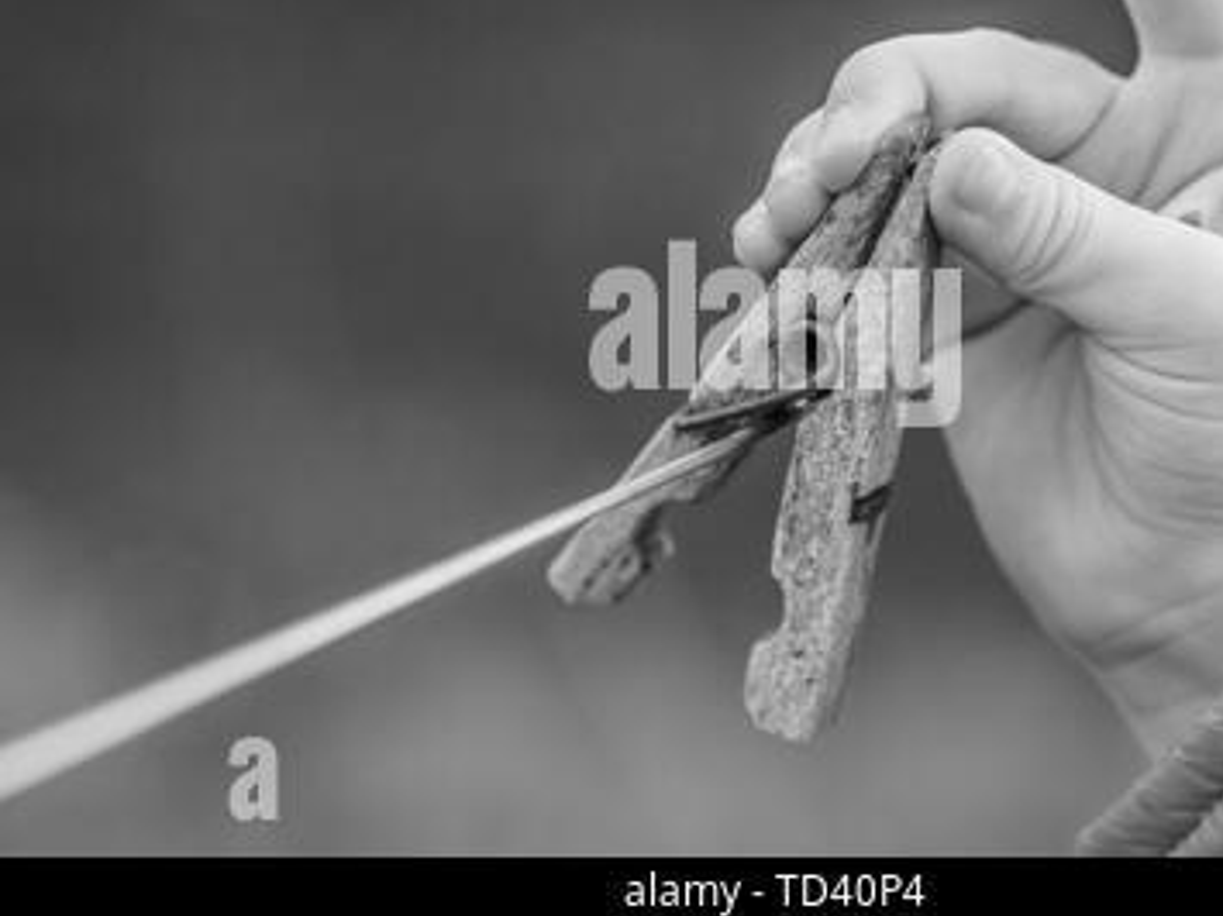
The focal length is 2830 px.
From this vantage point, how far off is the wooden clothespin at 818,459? 0.329 m
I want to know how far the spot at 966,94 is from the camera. 0.370 m
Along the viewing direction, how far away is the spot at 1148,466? 0.359 m
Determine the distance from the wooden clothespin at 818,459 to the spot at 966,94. 0.065 m
